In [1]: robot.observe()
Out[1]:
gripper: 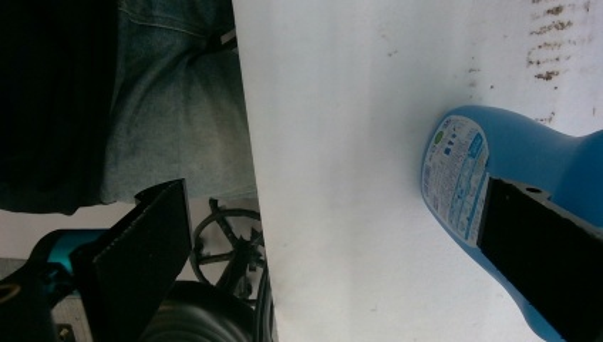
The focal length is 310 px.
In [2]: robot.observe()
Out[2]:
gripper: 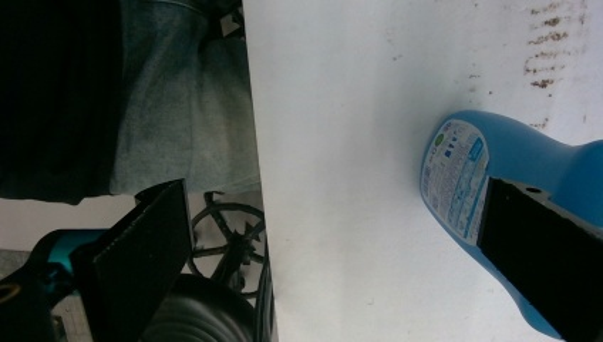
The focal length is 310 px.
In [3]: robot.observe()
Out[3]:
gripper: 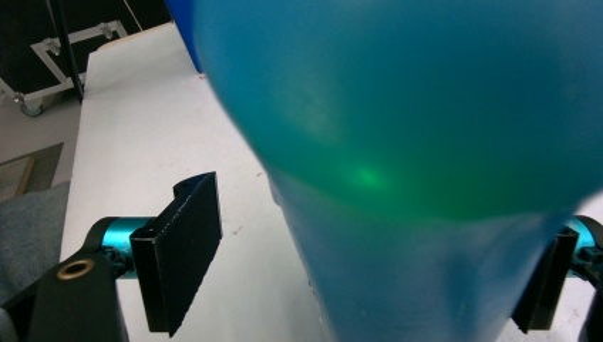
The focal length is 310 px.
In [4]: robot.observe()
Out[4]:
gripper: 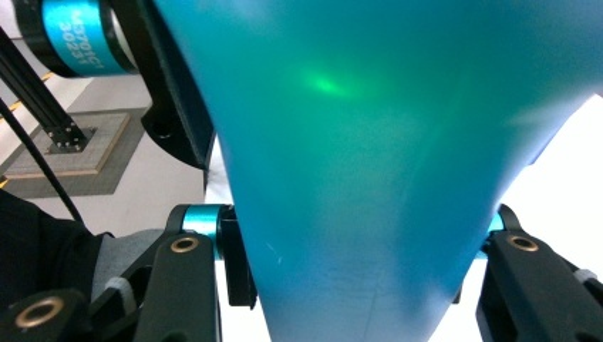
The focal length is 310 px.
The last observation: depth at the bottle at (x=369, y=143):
4 centimetres
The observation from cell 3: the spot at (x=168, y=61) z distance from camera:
42 centimetres
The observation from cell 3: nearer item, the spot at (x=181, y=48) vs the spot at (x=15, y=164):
The spot at (x=181, y=48)
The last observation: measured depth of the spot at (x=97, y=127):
164 centimetres
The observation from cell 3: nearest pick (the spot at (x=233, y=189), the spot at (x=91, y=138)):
The spot at (x=233, y=189)
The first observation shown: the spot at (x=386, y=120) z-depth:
26 centimetres
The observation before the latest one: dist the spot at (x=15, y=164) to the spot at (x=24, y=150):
15 centimetres
